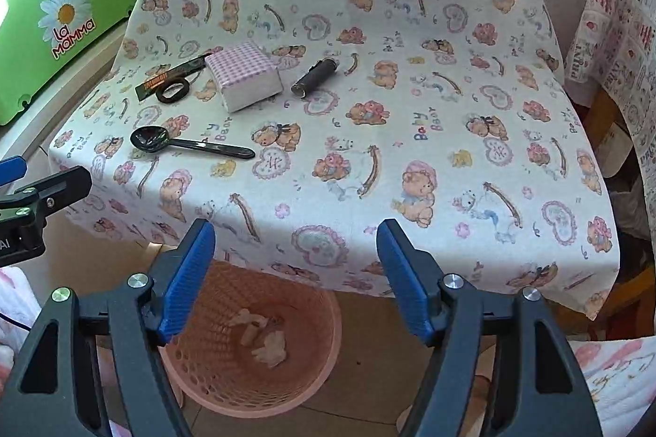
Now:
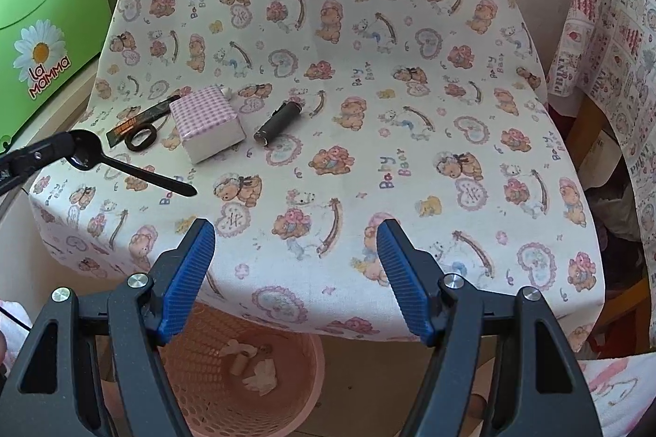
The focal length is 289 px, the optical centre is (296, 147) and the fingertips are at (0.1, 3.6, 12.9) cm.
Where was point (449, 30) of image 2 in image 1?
[475, 7]
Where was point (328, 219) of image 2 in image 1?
[367, 164]
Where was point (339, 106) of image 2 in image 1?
[372, 67]
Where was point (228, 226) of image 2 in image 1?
[267, 169]
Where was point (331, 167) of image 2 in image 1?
[368, 118]
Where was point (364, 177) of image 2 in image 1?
[399, 129]
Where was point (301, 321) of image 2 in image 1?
[339, 264]
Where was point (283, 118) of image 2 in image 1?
[319, 74]
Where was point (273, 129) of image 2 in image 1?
[310, 83]
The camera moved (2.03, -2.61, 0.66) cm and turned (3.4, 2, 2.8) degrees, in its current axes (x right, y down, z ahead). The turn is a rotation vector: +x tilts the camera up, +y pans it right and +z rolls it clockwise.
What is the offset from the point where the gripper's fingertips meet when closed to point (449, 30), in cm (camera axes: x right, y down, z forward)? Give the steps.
In image 1: (475, 7)
Lens distortion: too large to triangulate
Depth: about 26.3 cm
Right of the camera: about 16.7 cm
Down from the camera: about -12.7 cm
From the fingertips = (right, down, depth) - fingertips = (16.7, -12.7, 26.3) - (0.1, 3.6, 12.9) = (16.6, -16.3, 13.4) cm
Between the fingers? no
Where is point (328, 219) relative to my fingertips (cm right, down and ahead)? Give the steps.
In image 1: (367, 164)
Lens distortion: small
Corrected for the turn = (367, 164) rotated by (-3.4, -2, -2.8) degrees = (358, 178)
Shift in y = 178 - 219 = -41 px
Pixels from centre = 178 - 147 = 31 px
Depth = (focal length * move down - pixels from centre * move ahead) / shift = (289 * (-2.61) - 31 * 0.66) / (-41) = (-754.29 - 20.46) / (-41) = -774.75 / (-41) = 18.9 cm
Right of the camera = (x - centre x) * depth / focal length = (328 - 296) * 18.9 / 289 = 2.1 cm
Down from the camera = (y - centre y) * depth / focal length = (219 - 147) * 18.9 / 289 = 4.7 cm
From the fingertips = (right, down, depth) - fingertips = (2.1, 4.7, 18.9) - (0.1, 3.6, 12.9) = (2.0, 1.1, 6.0) cm
Between the fingers? no
